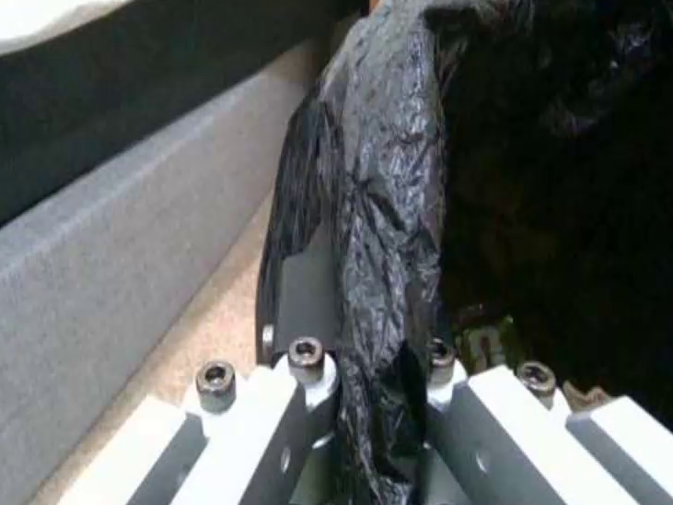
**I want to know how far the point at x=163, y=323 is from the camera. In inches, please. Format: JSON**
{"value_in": 21.1}

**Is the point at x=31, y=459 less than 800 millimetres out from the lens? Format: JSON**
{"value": true}

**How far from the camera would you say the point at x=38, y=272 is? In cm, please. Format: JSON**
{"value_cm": 37.0}

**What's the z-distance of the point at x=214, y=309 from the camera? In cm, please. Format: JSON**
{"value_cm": 58.7}

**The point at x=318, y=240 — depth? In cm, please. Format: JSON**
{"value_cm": 12.5}

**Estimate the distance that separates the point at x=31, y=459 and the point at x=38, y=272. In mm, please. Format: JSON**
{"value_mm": 131}

